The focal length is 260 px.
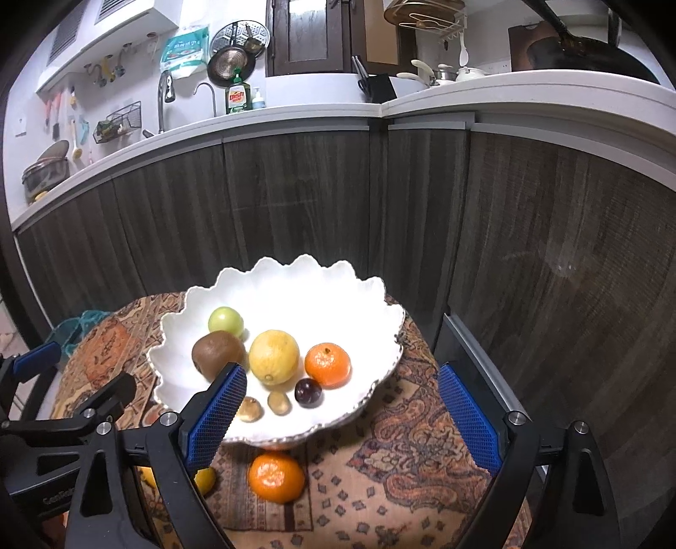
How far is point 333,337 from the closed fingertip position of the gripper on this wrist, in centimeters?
19.5

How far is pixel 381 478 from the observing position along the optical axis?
0.585ft

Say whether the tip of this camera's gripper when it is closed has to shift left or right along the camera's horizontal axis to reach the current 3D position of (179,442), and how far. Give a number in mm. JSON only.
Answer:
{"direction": "left", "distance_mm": 52}

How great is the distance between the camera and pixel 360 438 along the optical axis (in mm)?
214

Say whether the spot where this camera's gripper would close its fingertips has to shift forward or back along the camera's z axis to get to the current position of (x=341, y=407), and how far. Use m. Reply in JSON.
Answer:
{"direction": "forward", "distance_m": 0.106}

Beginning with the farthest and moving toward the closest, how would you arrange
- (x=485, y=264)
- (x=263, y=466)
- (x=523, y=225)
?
(x=485, y=264)
(x=523, y=225)
(x=263, y=466)

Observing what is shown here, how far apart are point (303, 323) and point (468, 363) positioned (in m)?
0.28

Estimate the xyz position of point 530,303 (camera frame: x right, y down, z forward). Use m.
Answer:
(0.222, 0.016, 0.249)

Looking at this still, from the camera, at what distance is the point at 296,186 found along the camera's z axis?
2.172ft

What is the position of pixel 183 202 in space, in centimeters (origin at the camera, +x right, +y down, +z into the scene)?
(-45.3, -25.2, 61.6)

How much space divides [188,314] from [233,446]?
18.1cm

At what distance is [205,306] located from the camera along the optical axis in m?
0.33

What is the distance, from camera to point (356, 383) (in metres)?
0.26

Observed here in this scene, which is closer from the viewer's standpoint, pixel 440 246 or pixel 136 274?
pixel 440 246

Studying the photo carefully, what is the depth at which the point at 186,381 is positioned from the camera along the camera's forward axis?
24.1cm

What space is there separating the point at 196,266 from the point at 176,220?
161mm

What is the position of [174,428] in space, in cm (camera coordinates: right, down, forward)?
(-5.3, 4.4, 6.2)

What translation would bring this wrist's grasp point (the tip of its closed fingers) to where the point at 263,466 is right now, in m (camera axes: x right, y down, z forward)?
(-0.062, 0.100, 0.033)

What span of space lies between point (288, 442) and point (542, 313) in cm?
28.5

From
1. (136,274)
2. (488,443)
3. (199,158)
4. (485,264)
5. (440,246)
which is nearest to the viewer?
(488,443)

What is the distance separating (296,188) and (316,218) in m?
0.10

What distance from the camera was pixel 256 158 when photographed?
1.968 ft

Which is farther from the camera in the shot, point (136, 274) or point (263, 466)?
point (136, 274)

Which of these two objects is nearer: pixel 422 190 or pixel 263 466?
pixel 263 466

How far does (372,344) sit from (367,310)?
0.159 ft

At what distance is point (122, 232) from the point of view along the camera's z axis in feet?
1.99

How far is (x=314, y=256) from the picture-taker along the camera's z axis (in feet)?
2.58
